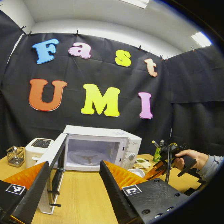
<question>How far off is the spot at <81, 102> from whoever took this picture?
(a) 1429 millimetres (b) 4351 millimetres (c) 819 millimetres (d) 2493 millimetres</question>
<answer>c</answer>
<question>How far off is the white microwave at pixel <102, 137> from whoever took this picture?
(a) 454 millimetres (b) 84 millimetres (c) 147 millimetres (d) 258 millimetres</question>
<answer>a</answer>
<question>How far off is the spot at <103, 64> from whoever took this picture?
(a) 500 millimetres (b) 913 millimetres</question>
<answer>b</answer>
